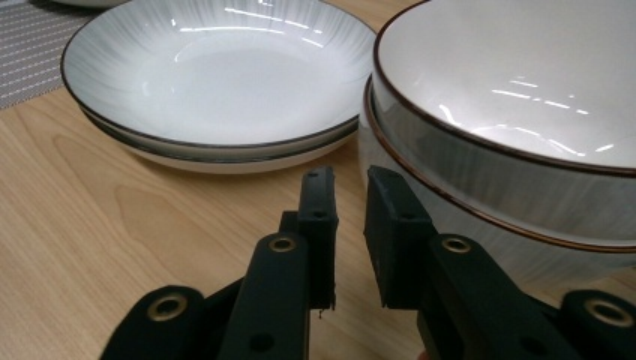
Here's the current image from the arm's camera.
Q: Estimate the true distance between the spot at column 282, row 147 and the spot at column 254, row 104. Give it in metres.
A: 0.072 m
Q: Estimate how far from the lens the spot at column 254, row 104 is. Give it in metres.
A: 0.198 m
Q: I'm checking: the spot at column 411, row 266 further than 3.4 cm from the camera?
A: Yes
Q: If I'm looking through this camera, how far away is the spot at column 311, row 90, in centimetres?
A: 21.0 cm
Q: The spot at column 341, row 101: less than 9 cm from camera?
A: No
